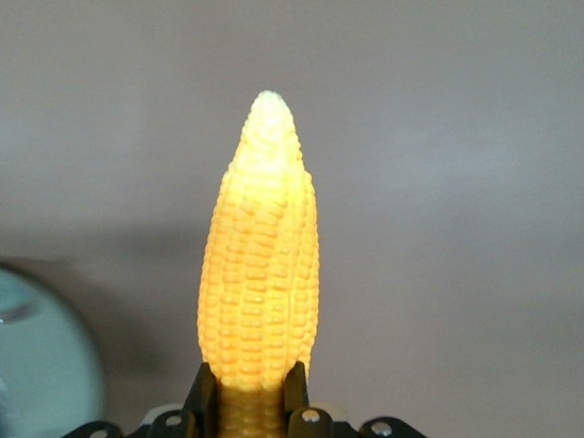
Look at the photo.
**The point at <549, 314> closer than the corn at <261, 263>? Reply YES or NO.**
NO

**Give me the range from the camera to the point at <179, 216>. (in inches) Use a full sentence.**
The camera sees the point at <179, 216> at a depth of 15.5 inches.

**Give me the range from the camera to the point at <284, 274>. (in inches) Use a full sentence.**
The depth of the point at <284, 274> is 5.5 inches.

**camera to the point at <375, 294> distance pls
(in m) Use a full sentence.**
Measured from the camera, the point at <375, 294> is 0.391 metres away.

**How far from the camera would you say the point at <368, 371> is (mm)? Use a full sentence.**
The point at <368, 371> sits 395 millimetres from the camera.

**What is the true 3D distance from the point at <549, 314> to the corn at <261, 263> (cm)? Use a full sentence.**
The segment joining the point at <549, 314> and the corn at <261, 263> has a length of 35.9 centimetres.

